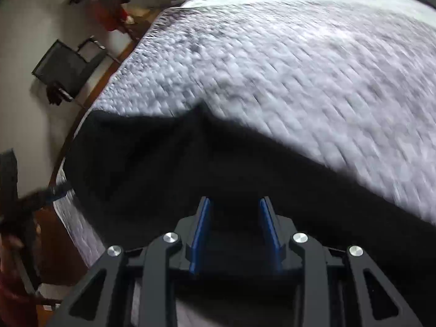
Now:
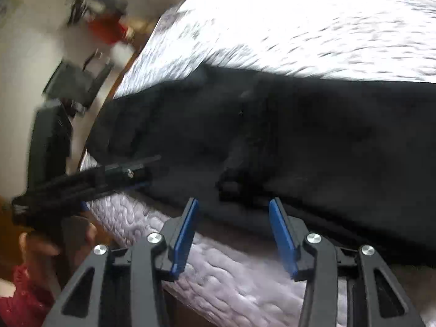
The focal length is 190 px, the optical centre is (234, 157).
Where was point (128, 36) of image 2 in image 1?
[127, 23]
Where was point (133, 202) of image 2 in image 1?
hidden
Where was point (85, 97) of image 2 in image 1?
[75, 80]
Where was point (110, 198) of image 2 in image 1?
[85, 238]
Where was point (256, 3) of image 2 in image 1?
[276, 18]
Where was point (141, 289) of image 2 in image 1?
on the gripper
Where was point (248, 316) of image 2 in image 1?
out of view
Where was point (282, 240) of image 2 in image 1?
on the gripper
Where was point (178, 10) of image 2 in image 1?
[182, 7]
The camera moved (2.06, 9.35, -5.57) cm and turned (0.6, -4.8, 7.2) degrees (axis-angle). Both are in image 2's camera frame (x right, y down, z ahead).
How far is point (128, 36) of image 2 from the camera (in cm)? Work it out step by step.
Same point in image 1: (127, 23)
Lens distortion: too large to triangulate
Estimated depth ~ 148.9 cm
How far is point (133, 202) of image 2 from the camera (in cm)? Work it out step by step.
Same point in image 1: hidden, so can't triangulate
Estimated depth ~ 26.5 cm
